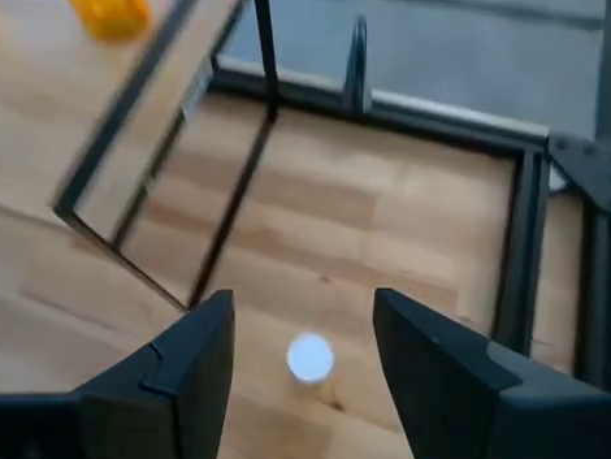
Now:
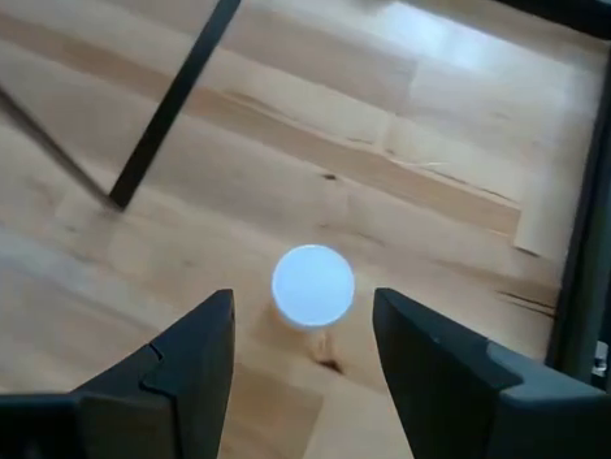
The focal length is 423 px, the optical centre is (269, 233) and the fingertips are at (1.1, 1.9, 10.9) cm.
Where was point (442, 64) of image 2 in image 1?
[396, 191]
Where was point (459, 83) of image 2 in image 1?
[409, 203]
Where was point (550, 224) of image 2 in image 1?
[478, 297]
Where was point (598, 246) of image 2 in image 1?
[506, 311]
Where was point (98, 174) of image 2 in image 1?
[177, 294]
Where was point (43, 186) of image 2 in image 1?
[145, 304]
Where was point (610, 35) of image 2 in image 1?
[510, 160]
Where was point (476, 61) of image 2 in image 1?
[420, 186]
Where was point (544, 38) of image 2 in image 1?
[467, 165]
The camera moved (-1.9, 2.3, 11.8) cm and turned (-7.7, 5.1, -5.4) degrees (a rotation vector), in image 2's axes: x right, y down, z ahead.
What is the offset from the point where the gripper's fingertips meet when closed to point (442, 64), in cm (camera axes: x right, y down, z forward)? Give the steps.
Match in image 1: (396, 191)
Lens distortion: small
With the camera's turn undone = (396, 191) rotated by (7.7, -5.1, 5.4) degrees = (364, 145)
Disparity in y = 145 − 64 = 81 px
Pixels from centre = 145 − 233 = -88 px
Depth = (focal length × move down − pixels from centre × move ahead) ÷ disparity = (423 × 2.3 − (-88) × 11.8) ÷ 81 = (972.9 − (-1038.4)) ÷ 81 = 2011.3 ÷ 81 = 24.8 cm
Right of the camera = (x − centre x) × depth ÷ focal length = (442 − 269) × 24.8 ÷ 423 = 10.1 cm
Down from the camera = (y − centre y) × depth ÷ focal length = (64 − 233) × 24.8 ÷ 423 = -9.9 cm
From the fingertips = (right, down, depth) − fingertips = (10.1, -9.9, 24.8) − (1.1, 1.9, 10.9) = (9.0, -11.8, 13.9) cm
Is that point where the fingertips would close? no
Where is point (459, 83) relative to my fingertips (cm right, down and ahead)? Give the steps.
Match in image 1: (409, 203)
Lens distortion: small
With the camera's turn undone = (409, 203) rotated by (7.7, -5.1, 5.4) degrees = (375, 158)
Disparity in x = 375 − 459 = -84 px
Pixels from centre = 375 − 269 = 106 px
Depth = (focal length × move right − pixels from centre × move ahead) ÷ disparity = (423 × (-1.9) − 106 × 11.8) ÷ (-84) = (-803.7 − 1250.8) ÷ (-84) = -2054.5 ÷ (-84) = 24.5 cm
Right of the camera = (x − centre x) × depth ÷ focal length = (459 − 269) × 24.5 ÷ 423 = 11.0 cm
Down from the camera = (y − centre y) × depth ÷ focal length = (83 − 233) × 24.5 ÷ 423 = -8.7 cm
From the fingertips = (right, down, depth) − fingertips = (11.0, -8.7, 24.5) − (1.1, 1.9, 10.9) = (9.9, -10.6, 13.6) cm
Is that point where the fingertips would close? no
